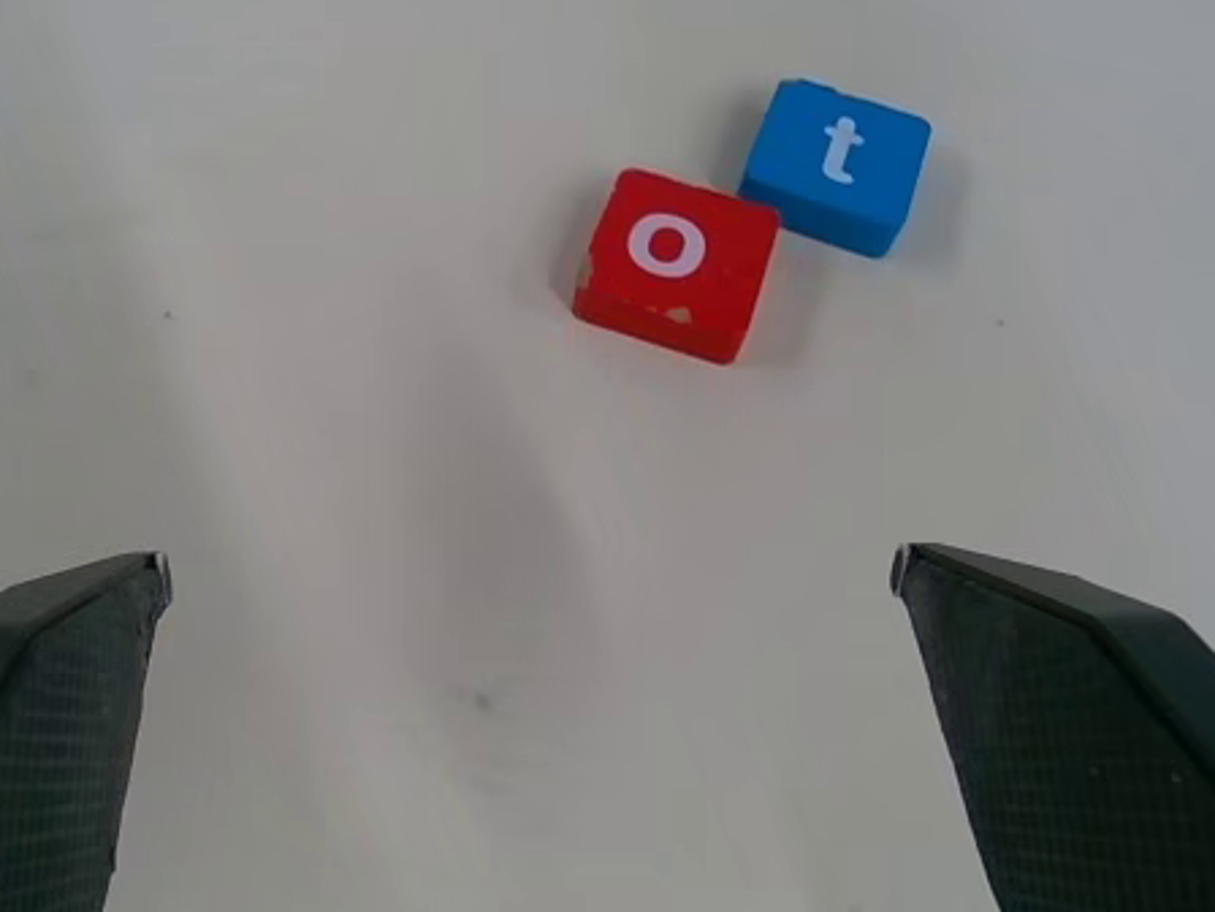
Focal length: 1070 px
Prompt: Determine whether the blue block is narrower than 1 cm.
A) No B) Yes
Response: A)

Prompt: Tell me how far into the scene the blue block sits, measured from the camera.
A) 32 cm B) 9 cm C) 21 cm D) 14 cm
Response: C)

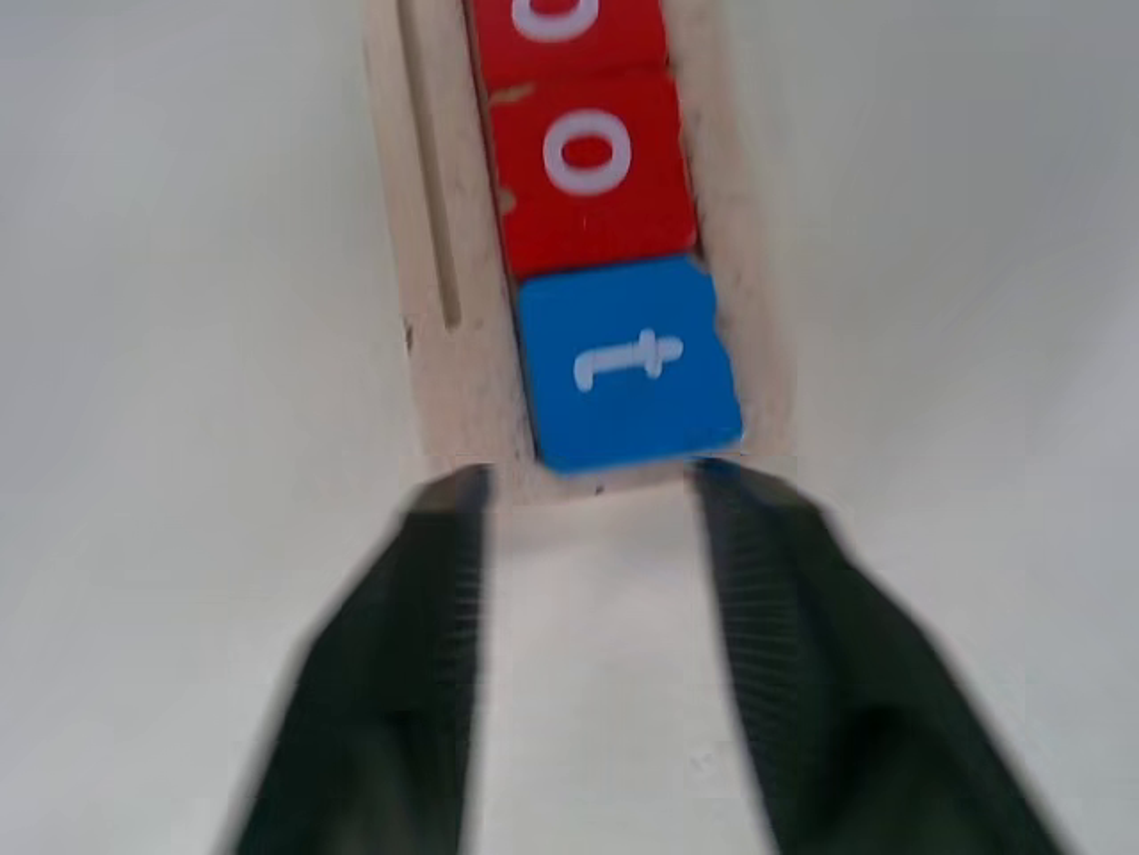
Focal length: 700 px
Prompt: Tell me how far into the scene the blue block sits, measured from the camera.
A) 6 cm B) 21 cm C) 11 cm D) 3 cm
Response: C)

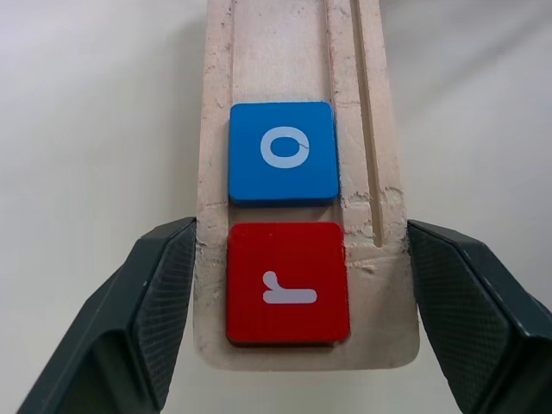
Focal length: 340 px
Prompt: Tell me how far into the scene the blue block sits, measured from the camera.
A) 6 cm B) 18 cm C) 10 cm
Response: C)

